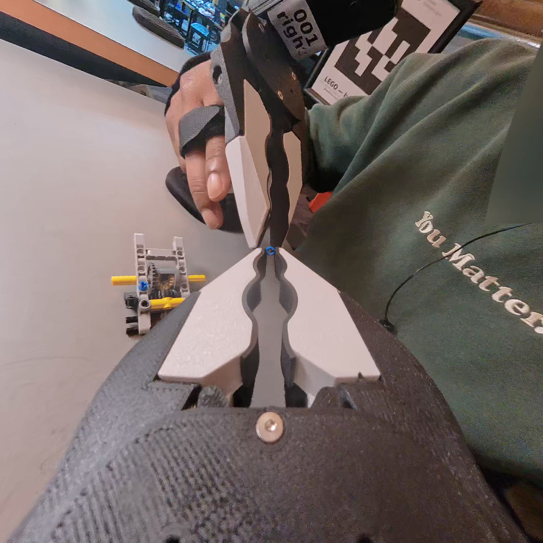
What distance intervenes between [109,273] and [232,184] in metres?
0.14

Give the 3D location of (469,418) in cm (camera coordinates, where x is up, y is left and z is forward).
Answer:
(-11.3, -15.2, 17.5)

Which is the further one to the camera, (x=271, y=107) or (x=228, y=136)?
(x=271, y=107)

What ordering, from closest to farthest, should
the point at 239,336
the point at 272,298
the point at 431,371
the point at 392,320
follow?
the point at 239,336
the point at 431,371
the point at 392,320
the point at 272,298

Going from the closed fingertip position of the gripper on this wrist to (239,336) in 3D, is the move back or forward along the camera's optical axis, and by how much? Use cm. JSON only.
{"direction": "back", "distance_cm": 7.7}

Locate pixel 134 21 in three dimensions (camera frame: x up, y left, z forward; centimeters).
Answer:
(66.3, 36.2, 60.4)

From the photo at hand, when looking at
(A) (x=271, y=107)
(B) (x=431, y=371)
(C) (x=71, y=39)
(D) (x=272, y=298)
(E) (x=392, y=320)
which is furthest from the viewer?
(C) (x=71, y=39)

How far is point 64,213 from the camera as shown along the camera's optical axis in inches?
8.27

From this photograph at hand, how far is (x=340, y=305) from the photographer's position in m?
0.09

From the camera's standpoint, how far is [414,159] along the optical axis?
0.24m

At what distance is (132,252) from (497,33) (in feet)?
19.45

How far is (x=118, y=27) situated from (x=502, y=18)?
19.078 feet

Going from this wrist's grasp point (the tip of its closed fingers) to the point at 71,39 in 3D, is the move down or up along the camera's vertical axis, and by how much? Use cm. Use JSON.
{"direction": "up", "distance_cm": 37.1}

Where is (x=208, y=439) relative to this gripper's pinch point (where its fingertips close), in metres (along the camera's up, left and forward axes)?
(-0.050, 0.013, -0.105)

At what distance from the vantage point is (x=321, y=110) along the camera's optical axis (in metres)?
0.35

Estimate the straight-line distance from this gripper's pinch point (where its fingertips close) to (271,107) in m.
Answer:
0.11

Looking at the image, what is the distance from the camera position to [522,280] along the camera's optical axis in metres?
0.17

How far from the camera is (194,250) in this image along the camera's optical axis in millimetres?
259

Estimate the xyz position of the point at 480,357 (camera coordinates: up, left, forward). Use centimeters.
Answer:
(-6.5, -15.9, 17.3)

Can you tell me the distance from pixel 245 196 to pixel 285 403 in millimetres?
169

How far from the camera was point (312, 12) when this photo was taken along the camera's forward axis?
0.15 m

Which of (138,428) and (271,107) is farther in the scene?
(271,107)

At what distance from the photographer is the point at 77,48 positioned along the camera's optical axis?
1.314 feet

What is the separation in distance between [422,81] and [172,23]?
6.84 meters

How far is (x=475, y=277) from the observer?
183 mm

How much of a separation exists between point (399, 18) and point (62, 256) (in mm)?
791
